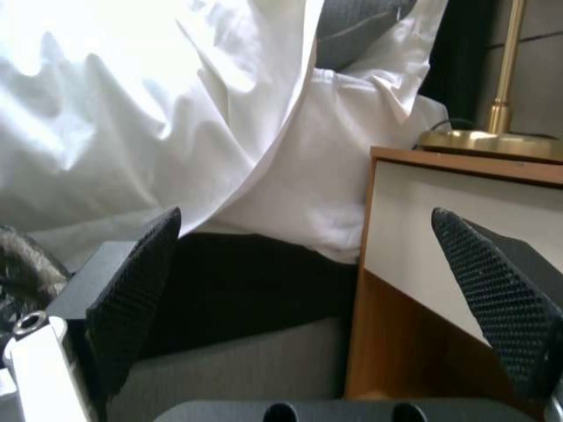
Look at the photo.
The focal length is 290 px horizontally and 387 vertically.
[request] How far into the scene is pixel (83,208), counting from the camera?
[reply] 30.3 centimetres
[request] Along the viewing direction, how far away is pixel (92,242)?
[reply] 31.5 centimetres
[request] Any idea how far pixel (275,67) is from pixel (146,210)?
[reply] 19.8 centimetres
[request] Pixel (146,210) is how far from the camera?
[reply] 33.3 centimetres
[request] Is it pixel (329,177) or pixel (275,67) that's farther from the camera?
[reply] pixel (329,177)
